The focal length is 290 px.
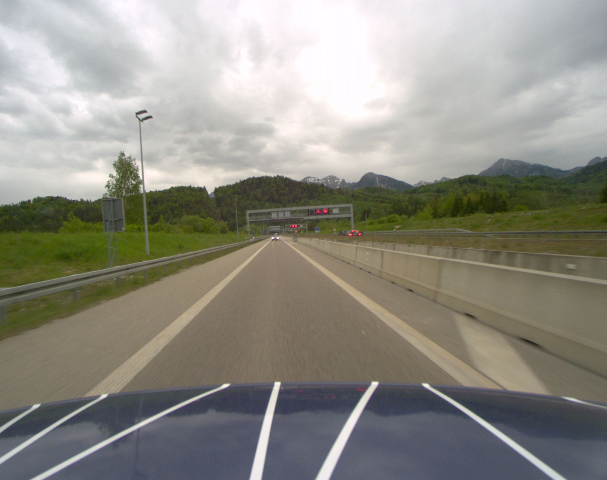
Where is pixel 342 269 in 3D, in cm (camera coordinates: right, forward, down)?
(164, 1300, 131)

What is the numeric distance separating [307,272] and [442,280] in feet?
21.9

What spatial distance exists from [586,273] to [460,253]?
4109mm

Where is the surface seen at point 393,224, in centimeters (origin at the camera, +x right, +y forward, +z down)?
(2092, 7114, -379)

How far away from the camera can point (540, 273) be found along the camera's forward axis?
747 centimetres

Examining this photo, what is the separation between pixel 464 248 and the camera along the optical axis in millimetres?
11212

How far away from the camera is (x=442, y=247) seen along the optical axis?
12.6 m

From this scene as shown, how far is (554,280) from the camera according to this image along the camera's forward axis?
7.12 m

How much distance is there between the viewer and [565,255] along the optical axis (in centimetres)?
783

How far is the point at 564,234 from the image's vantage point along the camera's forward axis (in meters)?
21.4

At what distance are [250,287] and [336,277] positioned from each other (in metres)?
3.34

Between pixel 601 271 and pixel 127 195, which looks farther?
pixel 127 195

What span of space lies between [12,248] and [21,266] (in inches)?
127

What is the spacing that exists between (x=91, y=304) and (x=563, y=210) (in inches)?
1571

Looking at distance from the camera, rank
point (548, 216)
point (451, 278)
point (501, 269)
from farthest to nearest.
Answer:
point (548, 216) → point (501, 269) → point (451, 278)

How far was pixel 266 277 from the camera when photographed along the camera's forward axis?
37.1 feet

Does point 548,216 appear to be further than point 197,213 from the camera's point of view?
No

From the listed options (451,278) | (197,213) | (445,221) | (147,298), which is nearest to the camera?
(451,278)

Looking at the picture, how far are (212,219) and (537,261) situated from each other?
77.2m

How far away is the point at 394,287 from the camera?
856cm

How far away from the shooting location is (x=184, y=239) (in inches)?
1327

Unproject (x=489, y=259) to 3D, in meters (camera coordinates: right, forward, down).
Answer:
(5.47, 9.15, 0.57)
